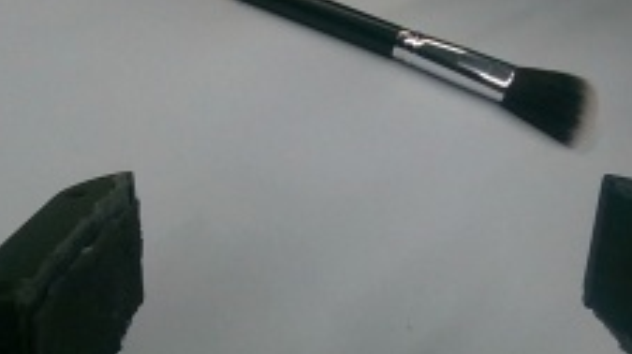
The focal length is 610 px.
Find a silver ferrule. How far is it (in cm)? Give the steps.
Pixel: (470, 68)
Opposite edges: (396, 39), (506, 83)
Size in pixels = sqrt((506 - 396)**2 + (83 - 39)**2) = 118 px
True size ~ 4.5 cm
Distance = focal length * true size / size in pixels = 610 * 4.5 / 118 = 23.3 cm
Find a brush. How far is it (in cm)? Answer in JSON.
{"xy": [540, 94], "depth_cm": 22.8}
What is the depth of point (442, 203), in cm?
20.1
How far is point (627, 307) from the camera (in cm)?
8.8
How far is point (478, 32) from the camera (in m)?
0.265
